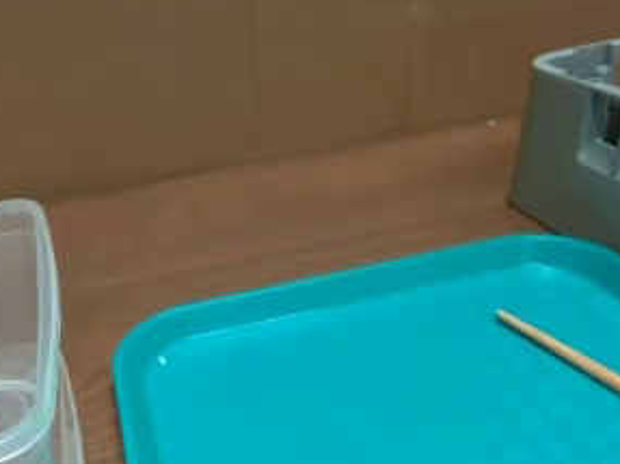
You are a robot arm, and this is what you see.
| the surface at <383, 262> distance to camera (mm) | 434 |
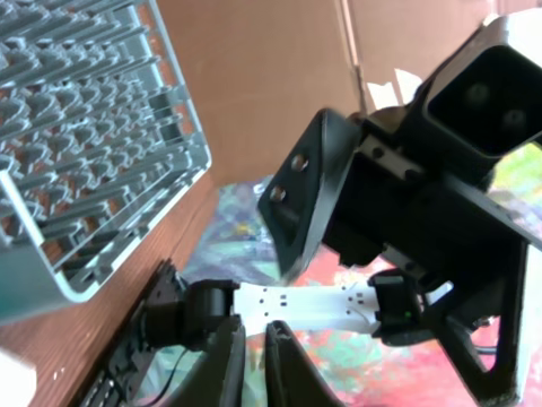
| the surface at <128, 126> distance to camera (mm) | 608 |
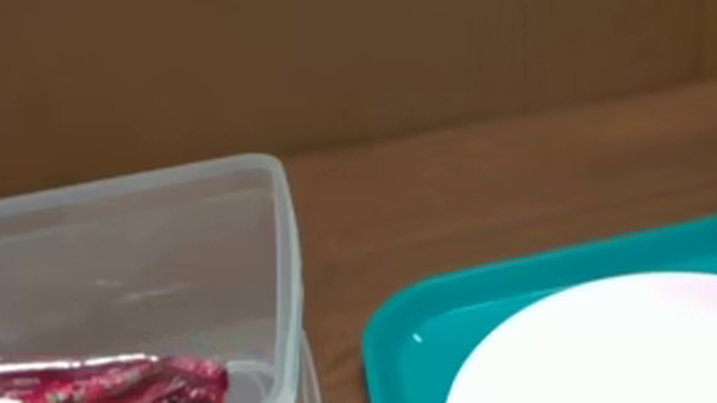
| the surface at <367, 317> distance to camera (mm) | 417 |
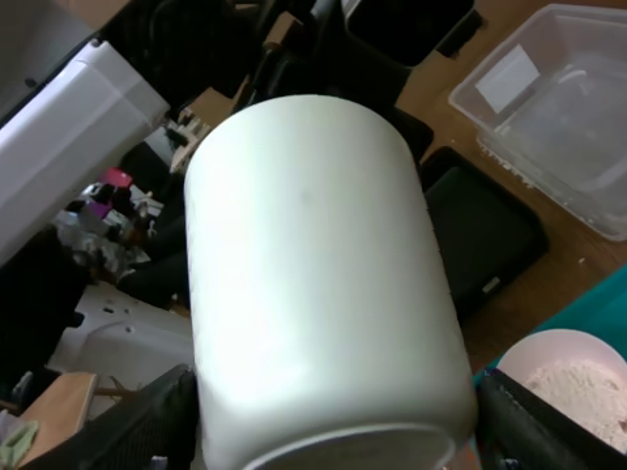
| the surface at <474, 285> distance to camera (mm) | 474 |
